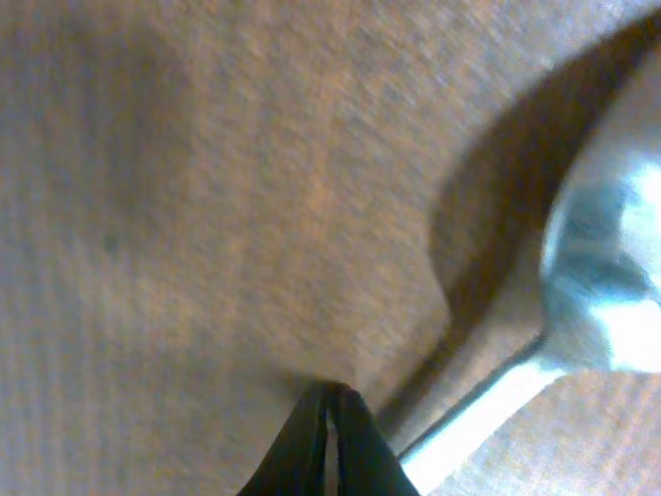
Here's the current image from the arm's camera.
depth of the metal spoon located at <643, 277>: 2.9 inches
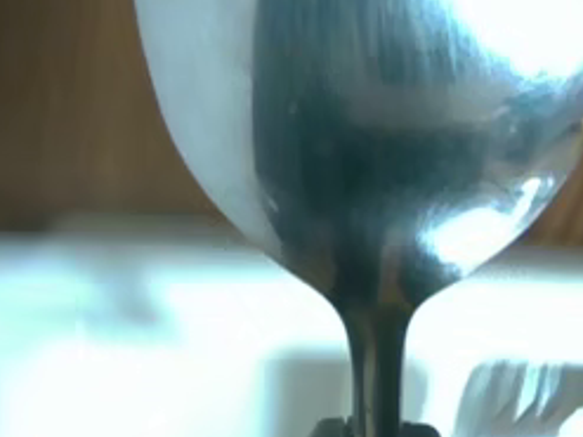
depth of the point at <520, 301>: 5.7 inches
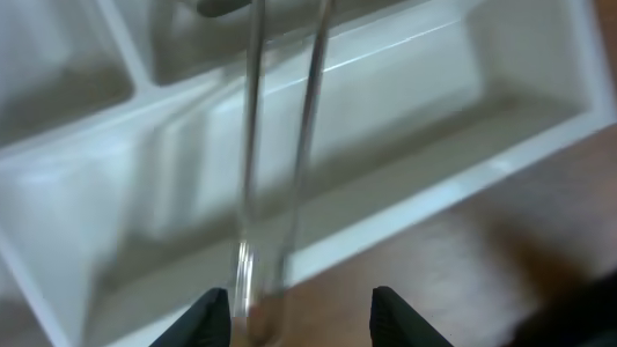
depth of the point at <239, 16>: 8.7 inches
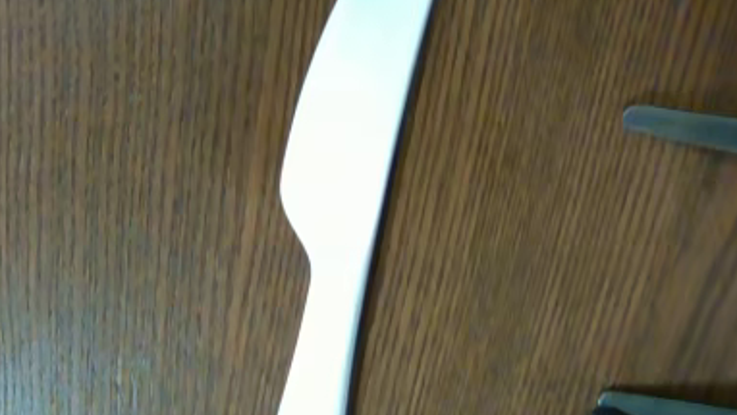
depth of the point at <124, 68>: 4.9 inches
